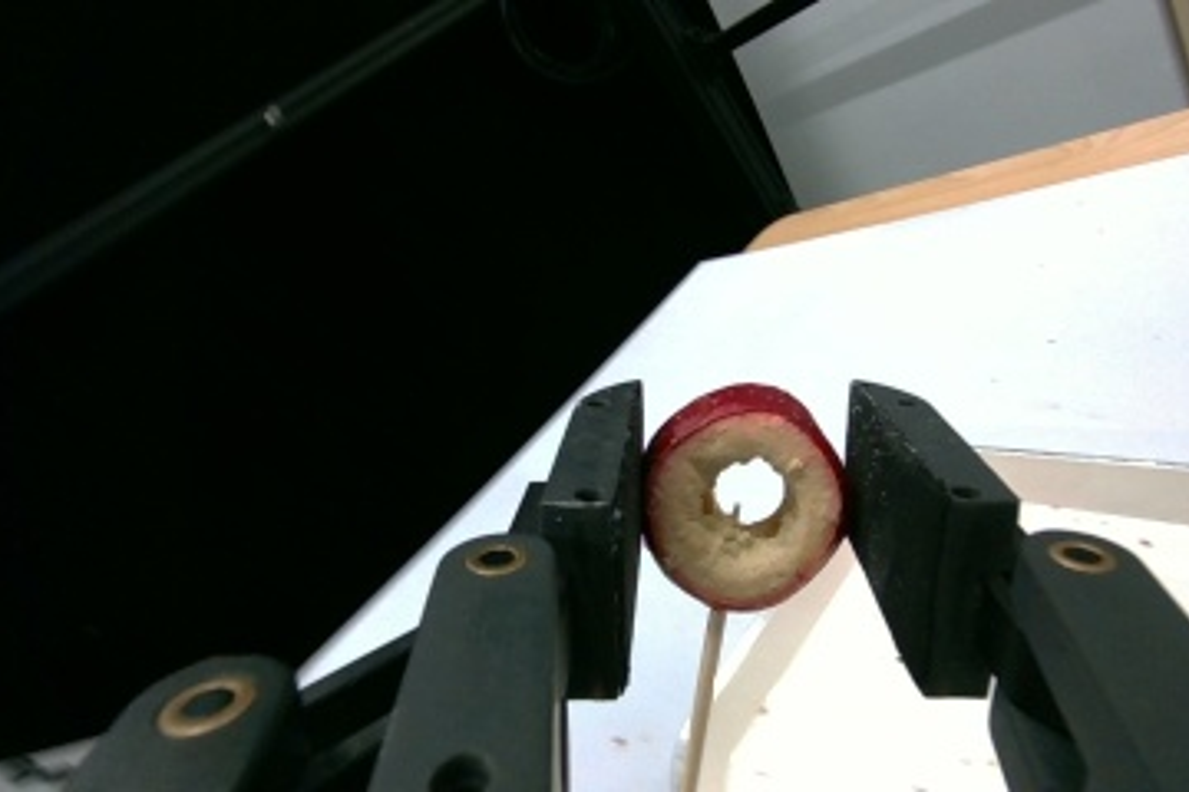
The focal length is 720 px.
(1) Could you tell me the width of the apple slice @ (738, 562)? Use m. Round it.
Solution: Close to 0.02 meters.
